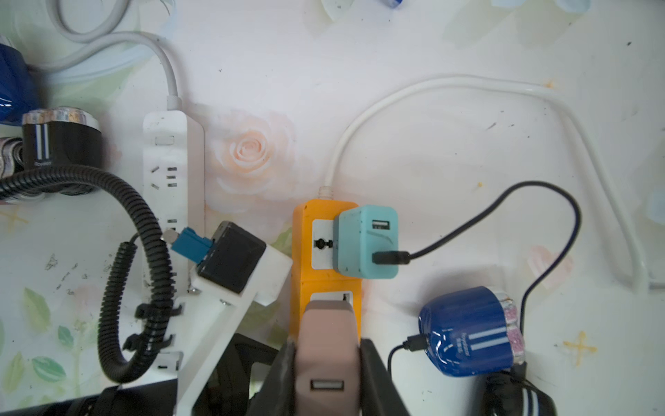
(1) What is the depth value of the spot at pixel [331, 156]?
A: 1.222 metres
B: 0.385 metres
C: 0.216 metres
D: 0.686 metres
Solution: C
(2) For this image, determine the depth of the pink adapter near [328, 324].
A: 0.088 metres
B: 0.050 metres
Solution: A
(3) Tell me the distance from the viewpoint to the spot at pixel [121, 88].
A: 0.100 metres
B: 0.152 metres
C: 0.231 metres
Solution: C
